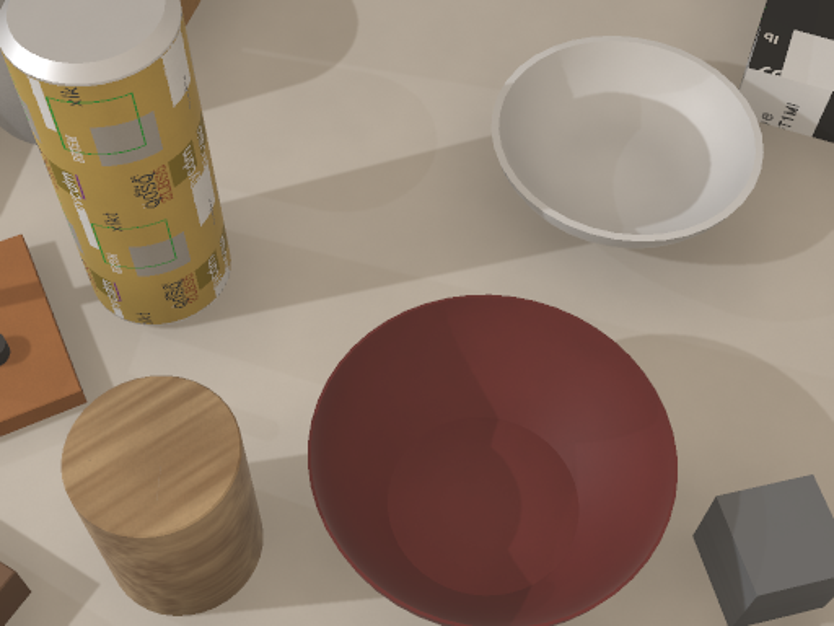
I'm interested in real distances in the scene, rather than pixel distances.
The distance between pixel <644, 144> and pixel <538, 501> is 17.1 centimeters.
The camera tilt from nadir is 33°.
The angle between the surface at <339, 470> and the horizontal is 59°.
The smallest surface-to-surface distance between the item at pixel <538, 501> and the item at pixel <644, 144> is 5.1 centimeters.
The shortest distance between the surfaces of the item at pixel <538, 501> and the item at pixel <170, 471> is 1.8 centimeters.
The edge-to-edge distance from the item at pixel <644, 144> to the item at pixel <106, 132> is 10.7 centimeters.
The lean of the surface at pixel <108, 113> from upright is 0°.
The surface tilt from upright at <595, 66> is 31°.
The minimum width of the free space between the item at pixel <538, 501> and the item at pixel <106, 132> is 7.1 centimeters.
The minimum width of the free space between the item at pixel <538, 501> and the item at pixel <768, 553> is 1.8 centimeters.
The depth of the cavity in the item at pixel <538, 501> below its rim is 4.1 centimeters.
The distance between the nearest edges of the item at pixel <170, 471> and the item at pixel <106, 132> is 5.9 centimeters.
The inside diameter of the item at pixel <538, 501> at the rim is 11.2 centimeters.
